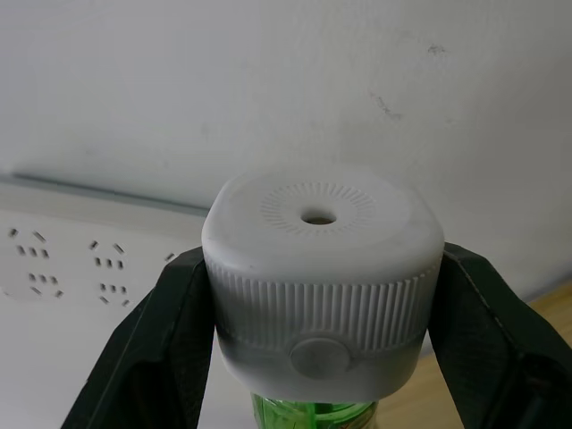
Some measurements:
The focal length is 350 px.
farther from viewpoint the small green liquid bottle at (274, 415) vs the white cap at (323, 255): small green liquid bottle
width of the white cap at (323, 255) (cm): 4.9
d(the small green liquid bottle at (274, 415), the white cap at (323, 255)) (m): 0.060
